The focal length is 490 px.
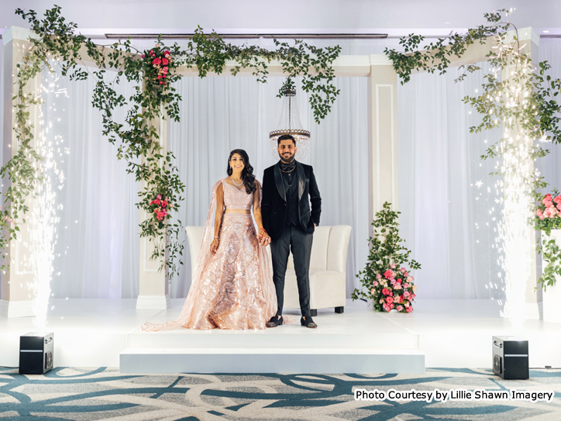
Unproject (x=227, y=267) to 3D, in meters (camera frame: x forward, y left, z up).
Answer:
(4.15, 0.45, -0.48)

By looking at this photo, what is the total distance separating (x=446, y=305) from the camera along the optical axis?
5940mm

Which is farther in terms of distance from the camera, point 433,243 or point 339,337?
point 433,243

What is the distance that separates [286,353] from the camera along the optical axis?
352 centimetres

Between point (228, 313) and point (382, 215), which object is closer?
point (228, 313)

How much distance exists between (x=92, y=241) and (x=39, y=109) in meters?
2.54

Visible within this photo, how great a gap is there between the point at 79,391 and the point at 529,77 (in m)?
4.82

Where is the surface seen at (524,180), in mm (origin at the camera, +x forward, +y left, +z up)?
(4924, -2402, 297)

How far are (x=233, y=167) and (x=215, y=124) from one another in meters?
3.13

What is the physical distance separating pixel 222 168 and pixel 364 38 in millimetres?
2627

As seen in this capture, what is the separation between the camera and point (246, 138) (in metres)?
7.16

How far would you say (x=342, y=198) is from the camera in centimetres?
713

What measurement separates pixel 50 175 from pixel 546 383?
6.44 m

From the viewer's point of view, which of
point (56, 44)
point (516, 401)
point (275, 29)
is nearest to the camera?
point (516, 401)

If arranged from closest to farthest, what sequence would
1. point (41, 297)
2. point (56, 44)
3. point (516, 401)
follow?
point (516, 401) < point (41, 297) < point (56, 44)

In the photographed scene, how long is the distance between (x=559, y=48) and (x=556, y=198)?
11.9ft

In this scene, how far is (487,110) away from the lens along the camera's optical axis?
5143 millimetres

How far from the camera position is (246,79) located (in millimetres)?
7200

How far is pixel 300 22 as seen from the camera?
612 centimetres

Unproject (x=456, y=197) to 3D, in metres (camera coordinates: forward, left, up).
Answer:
(7.23, -2.55, 0.19)

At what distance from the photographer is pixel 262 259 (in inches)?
166

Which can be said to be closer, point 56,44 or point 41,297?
point 41,297

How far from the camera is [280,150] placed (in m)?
4.08
